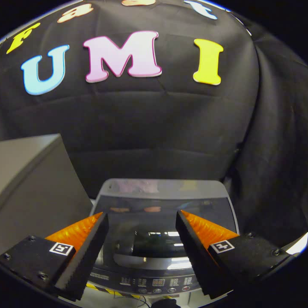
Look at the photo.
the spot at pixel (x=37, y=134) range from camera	505 millimeters
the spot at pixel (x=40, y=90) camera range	373 millimeters
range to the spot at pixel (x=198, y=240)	80 millimeters
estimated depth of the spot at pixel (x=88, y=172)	660 millimeters
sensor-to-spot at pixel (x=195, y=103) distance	512 millimeters
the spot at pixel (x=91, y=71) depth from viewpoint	388 millimeters
